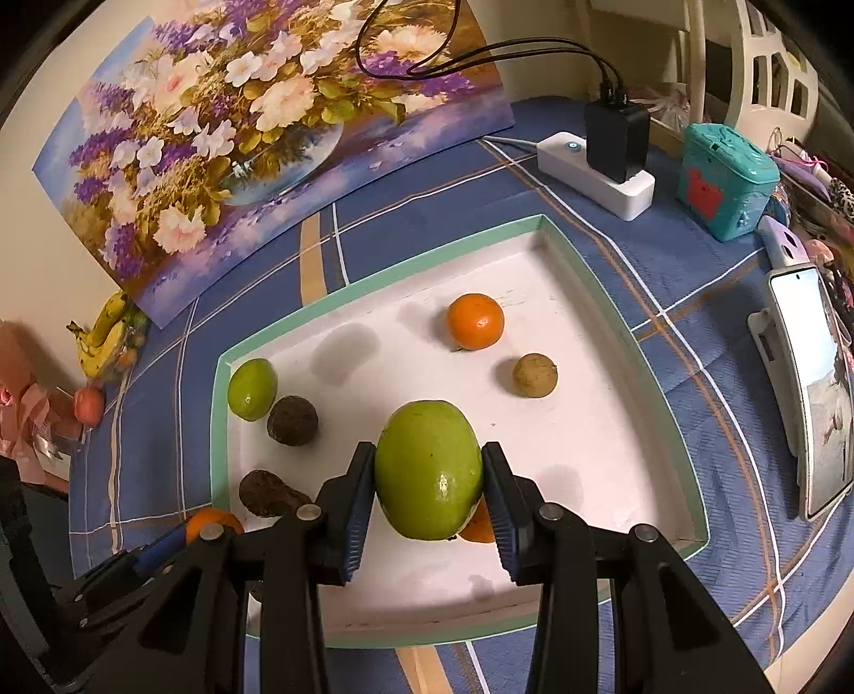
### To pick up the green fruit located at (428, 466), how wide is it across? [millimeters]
35 millimeters or so.

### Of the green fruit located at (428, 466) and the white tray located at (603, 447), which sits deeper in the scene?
Probably the white tray.

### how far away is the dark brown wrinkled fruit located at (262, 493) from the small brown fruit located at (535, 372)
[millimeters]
Just about 182 millimeters.

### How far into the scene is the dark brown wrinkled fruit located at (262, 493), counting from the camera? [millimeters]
That's 182 millimeters.

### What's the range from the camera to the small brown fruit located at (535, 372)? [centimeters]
16.6 centimeters.

